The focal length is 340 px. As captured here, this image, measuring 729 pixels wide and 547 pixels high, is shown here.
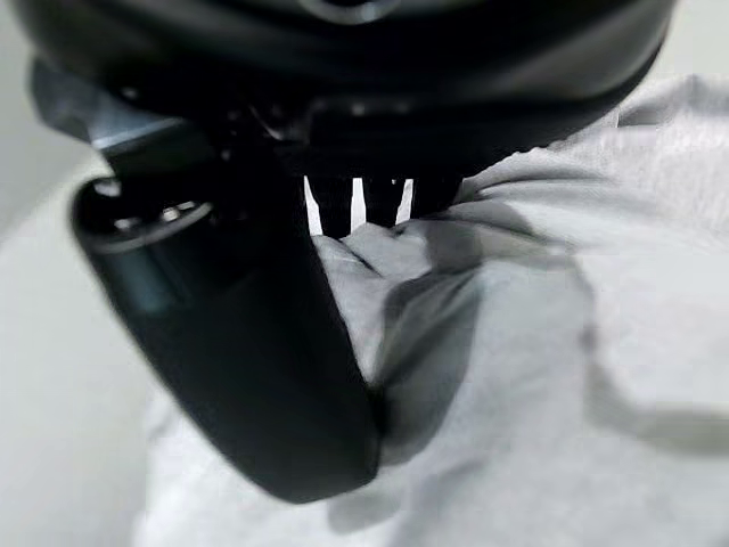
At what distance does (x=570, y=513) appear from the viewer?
0.297ft

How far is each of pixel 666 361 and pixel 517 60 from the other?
9.5 centimetres

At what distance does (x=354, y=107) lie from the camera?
64 millimetres

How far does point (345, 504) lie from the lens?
10.5 centimetres

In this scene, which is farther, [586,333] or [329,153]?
[586,333]

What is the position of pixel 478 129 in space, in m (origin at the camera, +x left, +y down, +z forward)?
(-0.026, -0.035, 0.077)

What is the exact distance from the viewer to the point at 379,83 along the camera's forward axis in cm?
6.2

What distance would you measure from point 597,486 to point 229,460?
0.096 m

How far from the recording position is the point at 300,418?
7.4cm

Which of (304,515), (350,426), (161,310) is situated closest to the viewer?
(161,310)

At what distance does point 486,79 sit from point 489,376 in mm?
78

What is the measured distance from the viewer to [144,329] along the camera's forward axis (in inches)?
2.32

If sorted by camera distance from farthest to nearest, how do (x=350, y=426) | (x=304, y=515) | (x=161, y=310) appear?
1. (x=304, y=515)
2. (x=350, y=426)
3. (x=161, y=310)

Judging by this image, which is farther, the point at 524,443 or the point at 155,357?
the point at 524,443

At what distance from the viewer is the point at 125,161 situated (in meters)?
0.054

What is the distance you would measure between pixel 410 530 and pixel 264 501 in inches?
2.35

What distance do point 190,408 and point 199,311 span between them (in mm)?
25

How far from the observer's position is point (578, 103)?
0.264ft

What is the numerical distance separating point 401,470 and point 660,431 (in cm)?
7.2

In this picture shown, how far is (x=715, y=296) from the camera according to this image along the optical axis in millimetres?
107

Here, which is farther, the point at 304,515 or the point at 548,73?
the point at 304,515

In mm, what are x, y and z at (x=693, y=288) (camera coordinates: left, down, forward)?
(-106, 1, 110)

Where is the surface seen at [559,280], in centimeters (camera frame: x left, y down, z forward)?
(-6.6, -0.1, 11.6)
